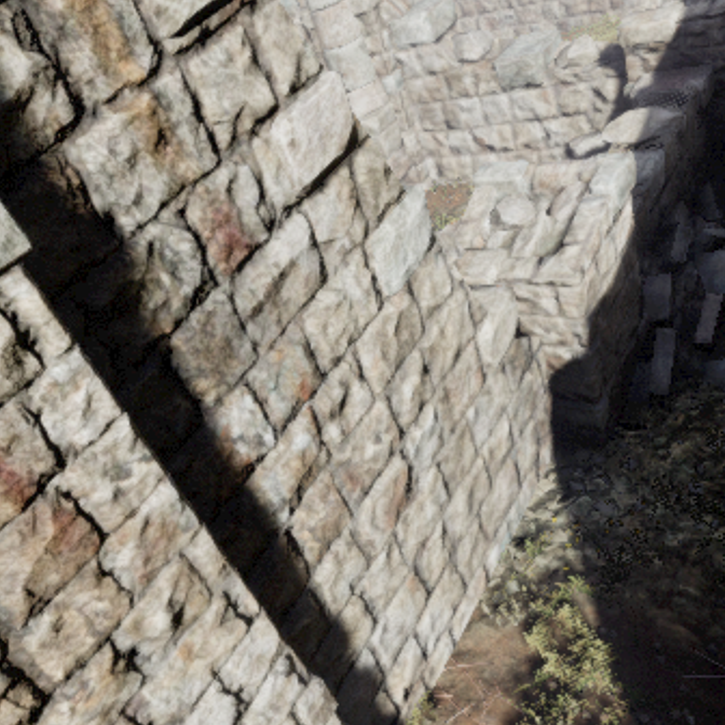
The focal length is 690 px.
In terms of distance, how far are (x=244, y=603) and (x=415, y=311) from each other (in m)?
2.31

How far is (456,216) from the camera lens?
37.9 feet

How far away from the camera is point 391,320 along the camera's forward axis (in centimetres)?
446

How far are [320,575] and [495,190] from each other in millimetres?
4226

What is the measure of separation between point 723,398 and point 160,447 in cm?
586

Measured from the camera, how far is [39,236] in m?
2.39

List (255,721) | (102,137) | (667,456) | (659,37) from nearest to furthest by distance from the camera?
(102,137), (255,721), (667,456), (659,37)

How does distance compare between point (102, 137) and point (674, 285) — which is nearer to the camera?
point (102, 137)

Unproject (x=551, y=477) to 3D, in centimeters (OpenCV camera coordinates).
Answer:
(170, 109, 696)

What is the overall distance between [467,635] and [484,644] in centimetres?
16

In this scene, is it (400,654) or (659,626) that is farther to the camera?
(659,626)

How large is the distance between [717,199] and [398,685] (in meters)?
7.12

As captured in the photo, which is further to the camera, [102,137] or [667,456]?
[667,456]

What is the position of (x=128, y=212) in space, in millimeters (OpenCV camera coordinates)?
(-970, -616, 2702)

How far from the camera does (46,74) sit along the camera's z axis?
232 centimetres

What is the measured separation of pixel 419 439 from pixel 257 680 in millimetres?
2178

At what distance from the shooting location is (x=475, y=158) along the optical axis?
11949mm

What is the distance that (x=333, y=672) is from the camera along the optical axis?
450 centimetres

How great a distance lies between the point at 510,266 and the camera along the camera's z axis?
6.23 meters

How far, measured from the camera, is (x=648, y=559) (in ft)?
19.7

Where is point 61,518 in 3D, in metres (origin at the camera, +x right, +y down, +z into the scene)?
(-1.03, 0.53, 2.20)

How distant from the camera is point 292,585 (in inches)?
158

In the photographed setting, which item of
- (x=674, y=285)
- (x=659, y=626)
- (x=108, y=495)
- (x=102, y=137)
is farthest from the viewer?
(x=674, y=285)
